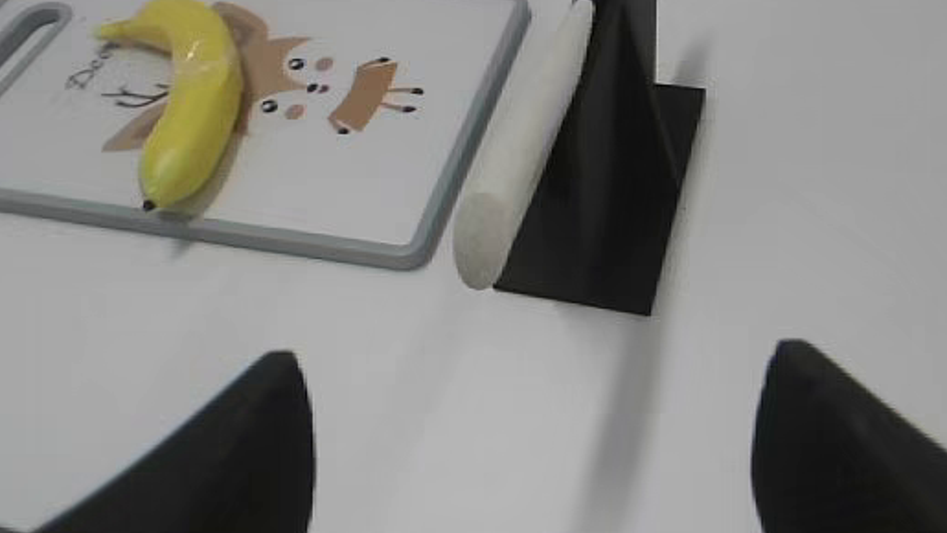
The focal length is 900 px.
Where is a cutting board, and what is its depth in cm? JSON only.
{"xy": [372, 78], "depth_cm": 52.7}
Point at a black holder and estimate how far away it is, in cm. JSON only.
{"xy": [593, 234], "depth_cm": 40.0}
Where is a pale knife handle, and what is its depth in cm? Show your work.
Position in the image: (515, 151)
Endpoints: (491, 128), (549, 151)
Size in the image = sqrt((549 - 491)^2 + (151 - 128)^2) = 62 px
Physical size: about 2.0 cm
Depth = focal length * physical size / size in the image = 900 * 2.0 / 62 = 29.0 cm
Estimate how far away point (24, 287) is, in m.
0.455
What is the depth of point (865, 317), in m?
0.402
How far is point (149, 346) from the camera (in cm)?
42.6
